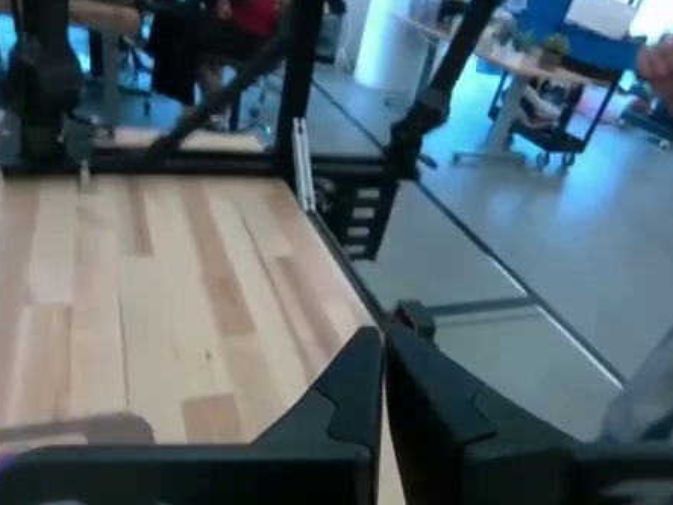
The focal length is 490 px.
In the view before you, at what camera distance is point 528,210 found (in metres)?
3.304

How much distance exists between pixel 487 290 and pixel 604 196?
2.112m

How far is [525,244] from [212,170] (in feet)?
7.938

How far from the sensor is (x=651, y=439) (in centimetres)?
86.1

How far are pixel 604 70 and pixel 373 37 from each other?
2.096 m

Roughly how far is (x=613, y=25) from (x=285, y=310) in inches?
154.71

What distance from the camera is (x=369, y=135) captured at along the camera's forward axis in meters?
3.758

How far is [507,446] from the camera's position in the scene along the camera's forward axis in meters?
0.056

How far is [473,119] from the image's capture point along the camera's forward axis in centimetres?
469.4

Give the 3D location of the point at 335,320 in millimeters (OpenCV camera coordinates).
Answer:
(-1, 79, 569)

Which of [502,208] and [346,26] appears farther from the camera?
[346,26]

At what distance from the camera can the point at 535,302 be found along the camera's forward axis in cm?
236.2

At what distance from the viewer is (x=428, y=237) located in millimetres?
2720

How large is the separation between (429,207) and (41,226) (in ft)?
8.677

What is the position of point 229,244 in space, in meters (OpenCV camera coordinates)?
(-0.142, -0.010, 0.655)

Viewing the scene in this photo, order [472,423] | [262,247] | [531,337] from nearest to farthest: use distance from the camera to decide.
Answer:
[472,423]
[262,247]
[531,337]

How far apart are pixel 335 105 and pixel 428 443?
437.1cm

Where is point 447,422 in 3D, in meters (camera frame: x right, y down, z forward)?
(0.014, 0.022, 0.063)

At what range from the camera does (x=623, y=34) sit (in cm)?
350.1

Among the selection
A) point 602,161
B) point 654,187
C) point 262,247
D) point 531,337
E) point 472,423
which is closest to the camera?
point 472,423

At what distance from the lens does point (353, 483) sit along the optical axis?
0.035m

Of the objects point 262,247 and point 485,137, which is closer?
point 262,247

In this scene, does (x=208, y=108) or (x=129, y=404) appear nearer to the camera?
(x=129, y=404)
